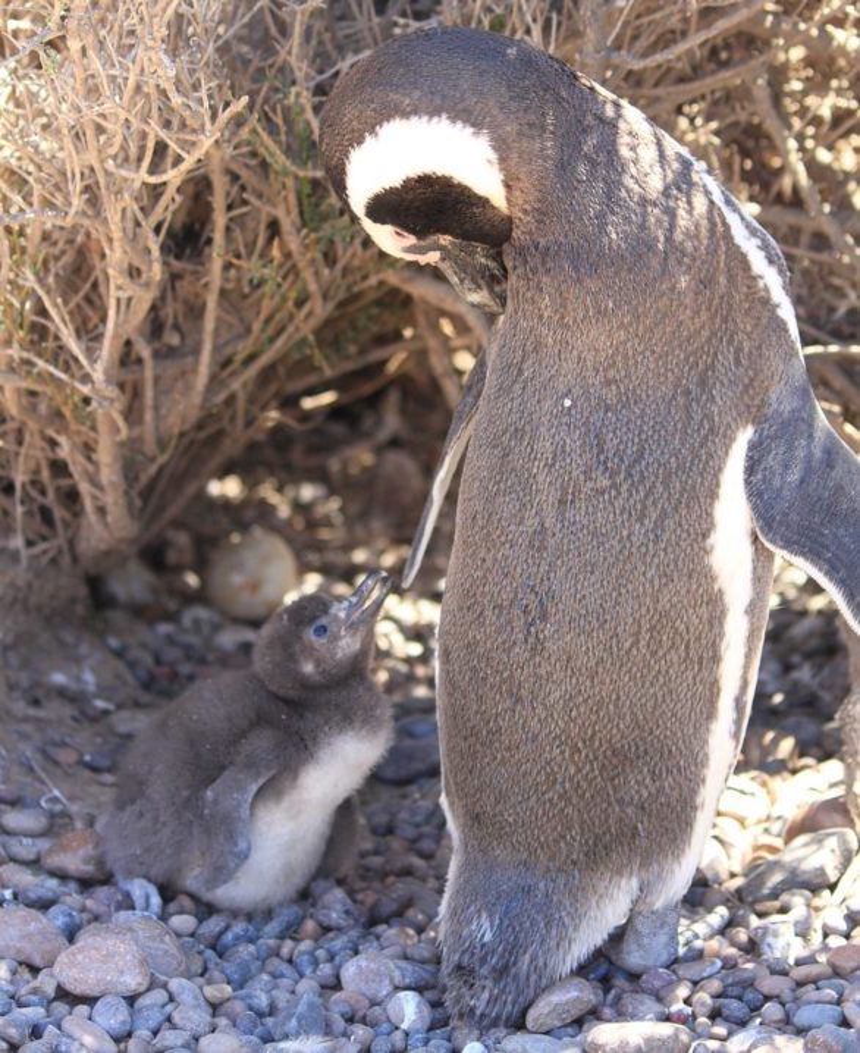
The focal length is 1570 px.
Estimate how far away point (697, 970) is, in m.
2.588
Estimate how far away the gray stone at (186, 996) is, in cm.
252.0
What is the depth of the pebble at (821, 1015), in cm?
234.8
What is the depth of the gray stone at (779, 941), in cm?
263.5
